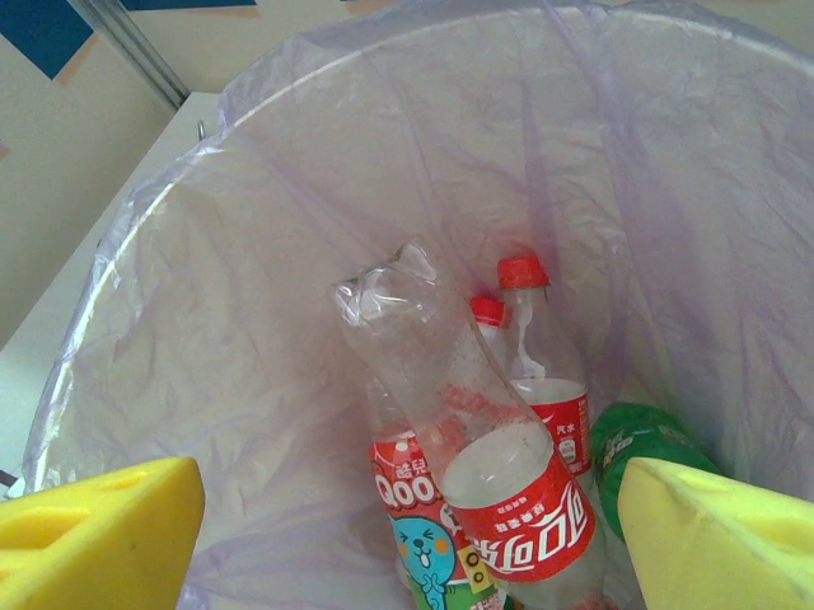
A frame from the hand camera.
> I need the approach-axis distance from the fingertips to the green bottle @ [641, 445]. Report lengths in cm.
13.5 cm
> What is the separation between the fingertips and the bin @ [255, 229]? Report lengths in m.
0.179 m
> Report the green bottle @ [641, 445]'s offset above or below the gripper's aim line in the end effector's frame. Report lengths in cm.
11.4 cm down
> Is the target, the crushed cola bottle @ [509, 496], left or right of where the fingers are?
Right
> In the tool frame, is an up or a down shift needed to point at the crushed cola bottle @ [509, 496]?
Down
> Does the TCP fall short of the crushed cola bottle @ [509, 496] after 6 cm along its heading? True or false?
True
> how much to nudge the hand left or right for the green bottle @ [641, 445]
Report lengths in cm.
12.4 cm right
